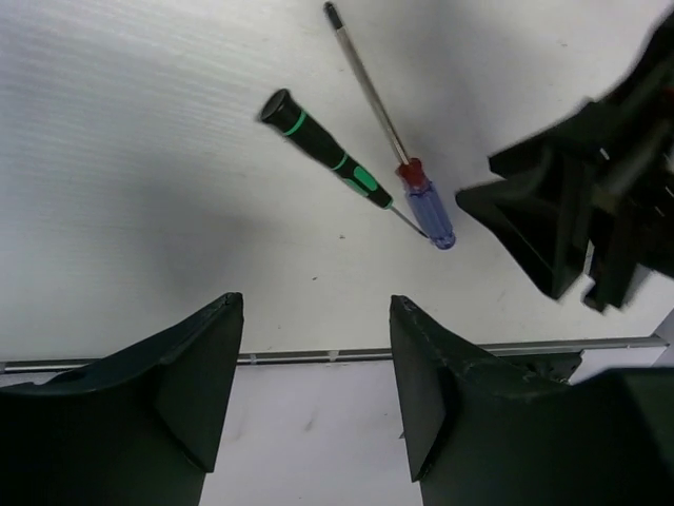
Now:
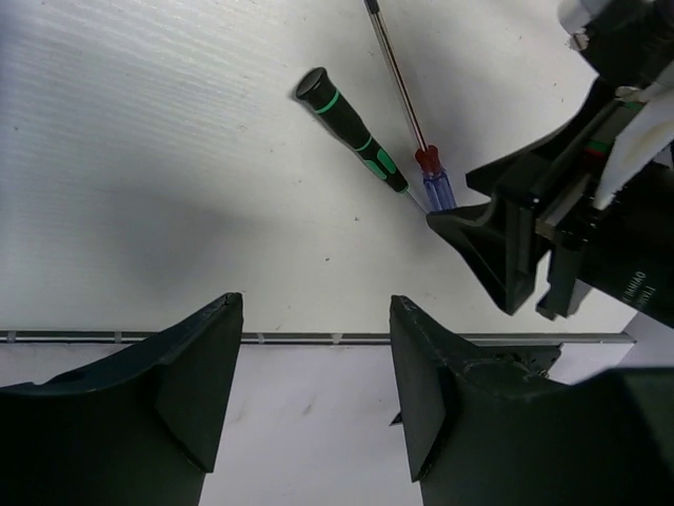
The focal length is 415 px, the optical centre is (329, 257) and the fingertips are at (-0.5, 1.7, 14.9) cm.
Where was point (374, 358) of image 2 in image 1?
[374, 373]
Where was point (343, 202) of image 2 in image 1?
[327, 220]
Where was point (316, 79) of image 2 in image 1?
[279, 101]
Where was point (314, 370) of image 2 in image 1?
[312, 387]
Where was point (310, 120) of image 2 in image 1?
[280, 142]
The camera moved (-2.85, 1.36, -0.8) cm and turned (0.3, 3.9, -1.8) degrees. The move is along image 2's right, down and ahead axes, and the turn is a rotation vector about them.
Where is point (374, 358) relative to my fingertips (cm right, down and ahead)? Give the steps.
In image 1: (374, 373)
Lens distortion: small
Corrected for the turn = (374, 373) rotated by (-0.3, -3.9, 1.8) degrees = (342, 376)
Disparity in x = 342 - 374 = -32 px
Pixels from centre = 342 - 329 = 13 px
Depth = (focal length * move right - pixels from centre * move ahead) / disparity = (415 * (-2.85) - 13 * (-0.8)) / (-32) = (-1182.75 - (-10.4)) / (-32) = -1172.35 / (-32) = 36.6 cm
Right of the camera = (x - centre x) * depth / focal length = (374 - 329) * 36.6 / 415 = 4.0 cm
Down from the camera = (y - centre y) * depth / focal length = (358 - 257) * 36.6 / 415 = 8.9 cm
From the fingertips = (right, down, depth) - fingertips = (4.0, 8.9, 36.6) - (-0.5, 1.7, 14.9) = (4.5, 7.2, 21.7) cm
Between the fingers? no
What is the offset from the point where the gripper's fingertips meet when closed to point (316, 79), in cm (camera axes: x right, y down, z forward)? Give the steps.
In image 1: (279, 101)
Lens distortion: small
Corrected for the turn = (279, 101) rotated by (-0.3, -3.9, 1.8) degrees = (255, 100)
Disparity in x = 255 - 316 = -61 px
Pixels from centre = 255 - 329 = -74 px
Depth = (focal length * move right - pixels from centre * move ahead) / disparity = (415 * (-2.85) - (-74) * (-0.8)) / (-61) = (-1182.75 - 59.2) / (-61) = -1241.95 / (-61) = 20.4 cm
Right of the camera = (x - centre x) * depth / focal length = (316 - 329) * 20.4 / 415 = -0.6 cm
Down from the camera = (y - centre y) * depth / focal length = (79 - 257) * 20.4 / 415 = -8.7 cm
From the fingertips = (right, down, depth) - fingertips = (-0.6, -8.7, 20.4) - (-0.5, 1.7, 14.9) = (-0.1, -10.4, 5.5) cm
Between the fingers? no
